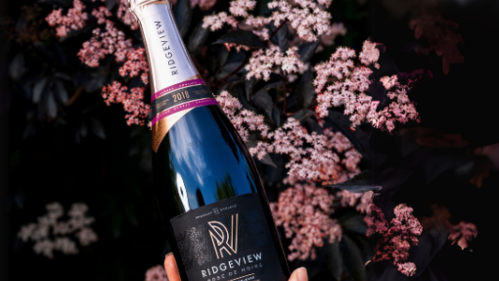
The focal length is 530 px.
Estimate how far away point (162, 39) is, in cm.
44.8
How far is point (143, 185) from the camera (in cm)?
62.6
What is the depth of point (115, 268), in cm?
62.9
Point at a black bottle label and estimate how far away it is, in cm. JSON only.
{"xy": [227, 251], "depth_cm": 39.3}
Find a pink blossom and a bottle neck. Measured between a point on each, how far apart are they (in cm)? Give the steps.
Pink blossom: at (355, 87), depth ~ 50.8 cm
Bottle neck: at (163, 47), depth ~ 45.1 cm
Offset across the image ~ 17.9 cm
Depth offset = 50.8 - 45.1 = 5.7 cm
Total distance = sqrt(offset across the image**2 + depth offset**2) = sqrt(17.9**2 + 5.7**2) = 18.8 cm
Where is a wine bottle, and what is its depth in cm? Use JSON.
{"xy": [205, 179], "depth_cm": 44.3}
